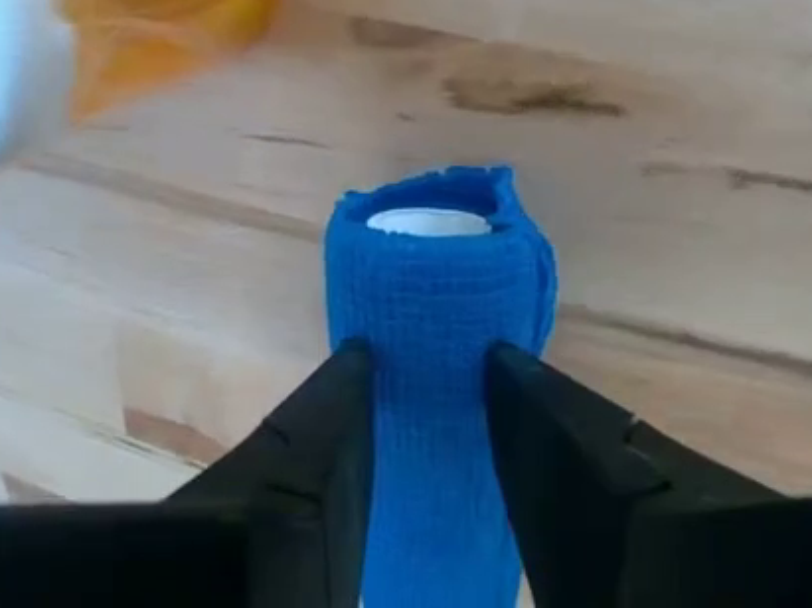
Question: Estimate the vertical offset, in the end effector's frame, from the end-effector axis to the blue cylinder @ (437, 324).
Answer: 0.009m up.

